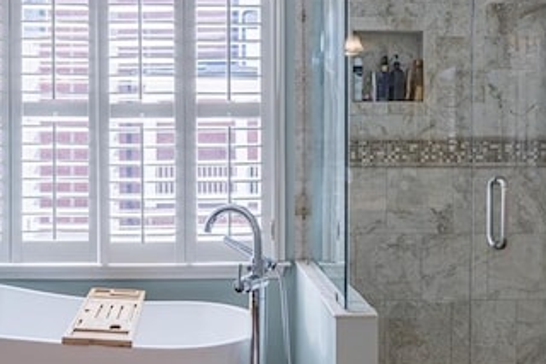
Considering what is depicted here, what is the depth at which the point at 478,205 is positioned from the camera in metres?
3.07

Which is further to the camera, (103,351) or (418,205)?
(418,205)

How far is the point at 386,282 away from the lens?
3.13 meters

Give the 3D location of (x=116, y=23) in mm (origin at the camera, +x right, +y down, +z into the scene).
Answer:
(-715, -726, 3226)

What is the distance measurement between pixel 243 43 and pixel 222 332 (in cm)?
129

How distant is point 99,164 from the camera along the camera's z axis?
3.24 meters

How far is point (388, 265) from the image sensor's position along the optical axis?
10.2 ft

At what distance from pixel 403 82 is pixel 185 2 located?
41.2 inches

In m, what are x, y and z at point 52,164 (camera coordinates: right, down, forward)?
(-1.01, -0.08, 3.21)

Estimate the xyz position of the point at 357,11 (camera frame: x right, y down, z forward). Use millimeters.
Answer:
(347, -707, 2986)

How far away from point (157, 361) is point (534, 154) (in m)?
1.74

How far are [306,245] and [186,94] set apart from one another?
0.88 metres

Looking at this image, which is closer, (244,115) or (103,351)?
(103,351)

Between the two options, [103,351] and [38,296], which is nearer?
[103,351]

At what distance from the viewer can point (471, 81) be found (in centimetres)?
306

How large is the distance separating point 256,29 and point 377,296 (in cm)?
131

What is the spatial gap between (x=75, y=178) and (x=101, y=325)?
91 centimetres

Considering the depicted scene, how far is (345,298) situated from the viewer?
2.37 m

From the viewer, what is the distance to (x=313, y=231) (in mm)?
3271

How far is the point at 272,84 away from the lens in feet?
10.8

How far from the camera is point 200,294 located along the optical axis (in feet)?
11.0
